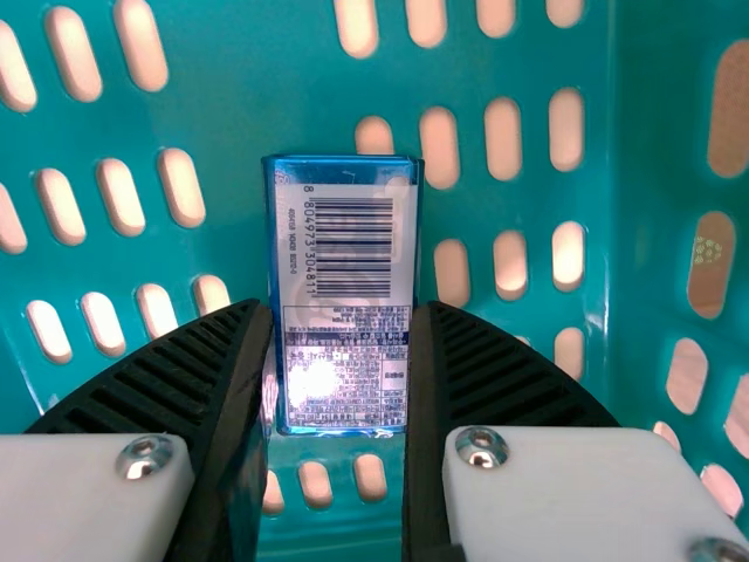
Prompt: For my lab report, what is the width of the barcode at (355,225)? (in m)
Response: about 0.019 m

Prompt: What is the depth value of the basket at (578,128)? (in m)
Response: about 0.125 m

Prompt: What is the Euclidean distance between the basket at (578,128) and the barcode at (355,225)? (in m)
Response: about 0.068 m

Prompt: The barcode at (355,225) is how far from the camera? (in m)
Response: about 0.117 m

